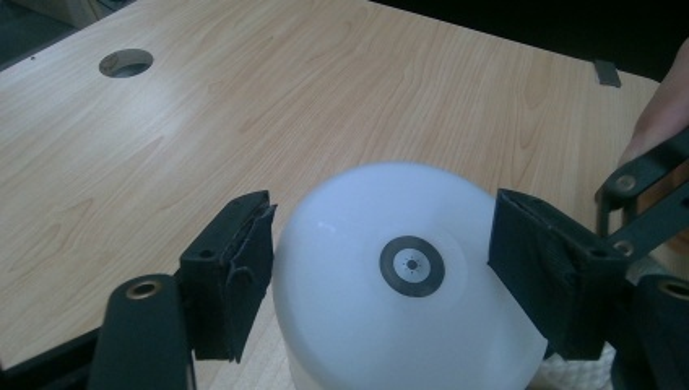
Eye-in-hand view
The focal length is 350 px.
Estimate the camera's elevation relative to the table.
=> The camera is at 213 mm.
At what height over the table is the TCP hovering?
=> The tips are 119 mm up.
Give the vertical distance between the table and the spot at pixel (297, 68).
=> Its height is 0 mm.
